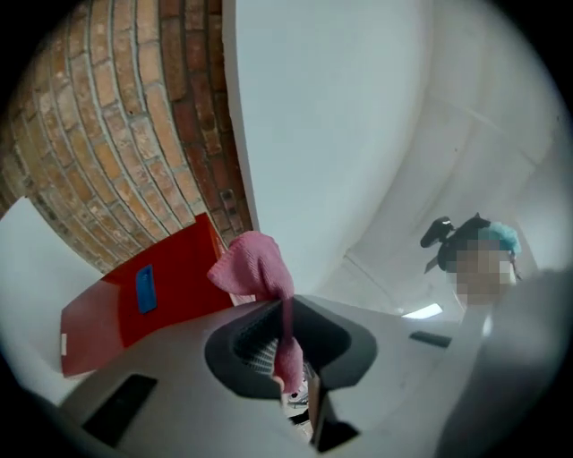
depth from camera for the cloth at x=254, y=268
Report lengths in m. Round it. 0.11 metres.
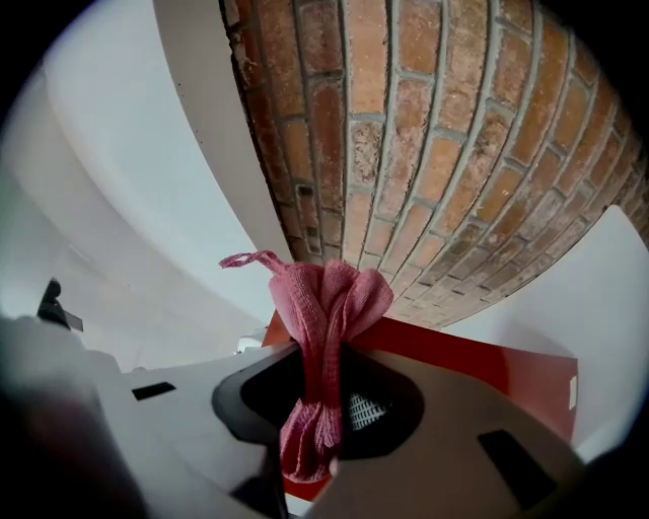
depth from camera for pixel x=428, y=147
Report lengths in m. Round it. 0.16 metres.
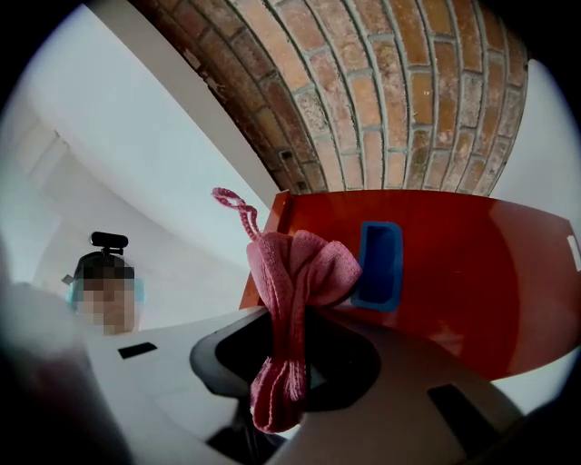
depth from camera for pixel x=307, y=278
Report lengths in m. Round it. 0.10 metres.
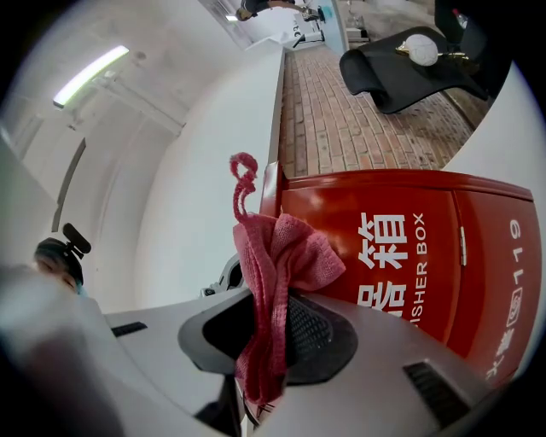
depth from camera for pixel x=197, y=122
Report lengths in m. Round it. 1.09 metres.
